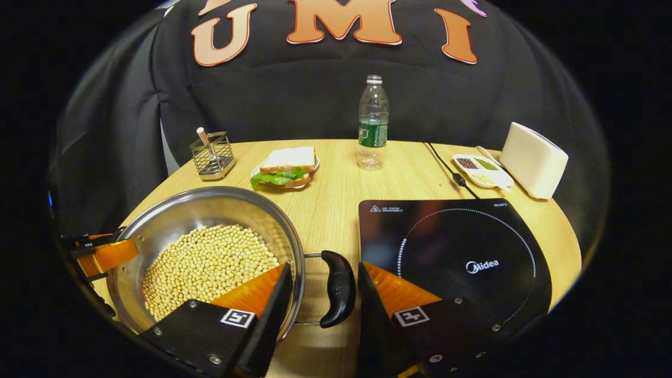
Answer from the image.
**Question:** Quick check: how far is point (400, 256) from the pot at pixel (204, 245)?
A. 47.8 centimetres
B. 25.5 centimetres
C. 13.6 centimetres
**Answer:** B.

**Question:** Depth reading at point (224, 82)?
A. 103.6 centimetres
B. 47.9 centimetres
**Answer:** B.

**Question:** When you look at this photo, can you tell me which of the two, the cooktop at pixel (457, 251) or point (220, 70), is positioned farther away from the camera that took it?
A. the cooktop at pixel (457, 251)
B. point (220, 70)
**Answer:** B.

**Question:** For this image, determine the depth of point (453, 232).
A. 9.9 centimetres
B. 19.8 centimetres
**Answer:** B.

